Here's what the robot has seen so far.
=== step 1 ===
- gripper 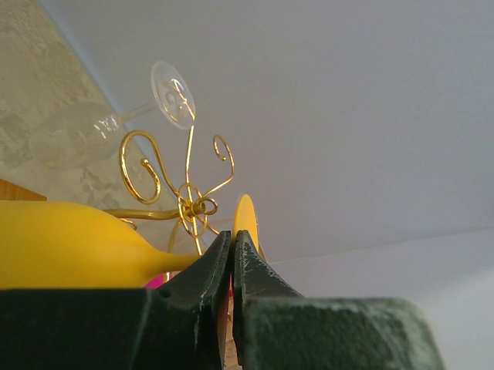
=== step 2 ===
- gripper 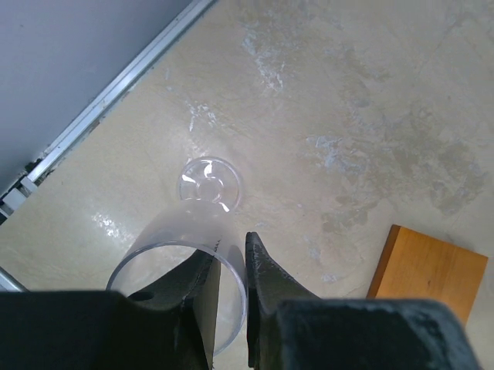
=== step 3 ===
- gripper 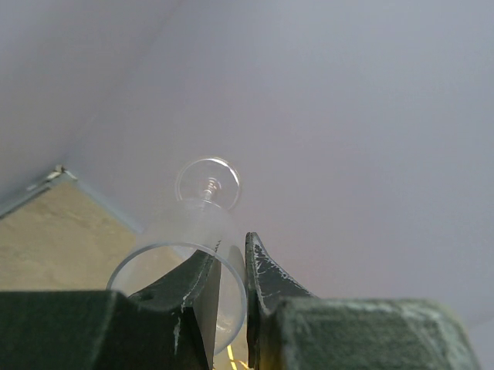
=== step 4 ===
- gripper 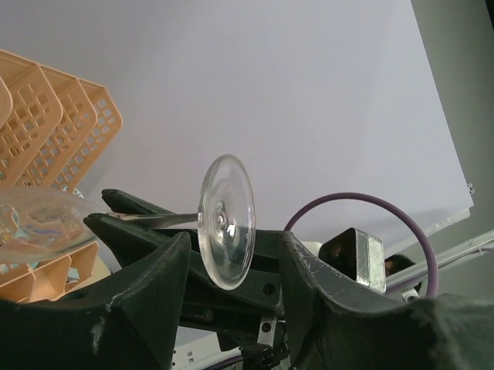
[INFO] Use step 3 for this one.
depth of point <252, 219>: 83 cm
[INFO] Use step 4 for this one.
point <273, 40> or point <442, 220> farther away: Point <442, 220>
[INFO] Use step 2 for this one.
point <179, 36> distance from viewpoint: 36 cm
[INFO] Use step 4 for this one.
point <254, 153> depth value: 73 cm
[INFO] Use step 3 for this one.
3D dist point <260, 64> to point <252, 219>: 40 cm
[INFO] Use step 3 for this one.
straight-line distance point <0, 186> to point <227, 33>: 57 cm
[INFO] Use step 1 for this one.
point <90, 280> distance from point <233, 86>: 61 cm
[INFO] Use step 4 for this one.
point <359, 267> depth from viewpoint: 18 cm
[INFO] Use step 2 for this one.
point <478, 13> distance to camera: 37 cm
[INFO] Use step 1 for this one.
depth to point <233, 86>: 69 cm
